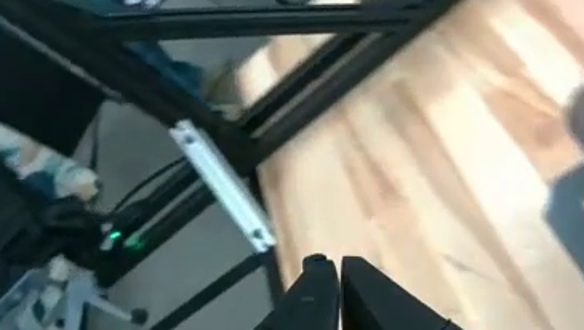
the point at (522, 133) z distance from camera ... 39.0 cm
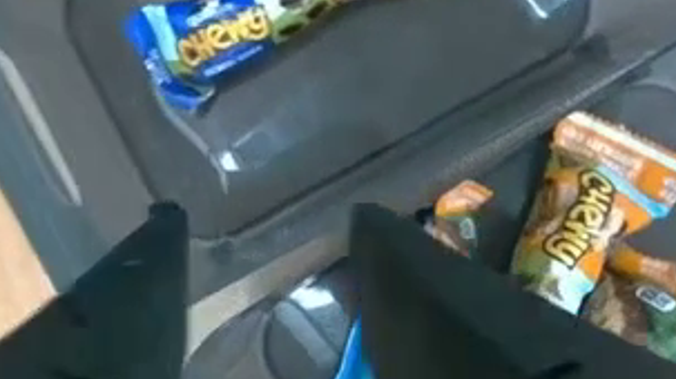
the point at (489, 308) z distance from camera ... 7.8 cm
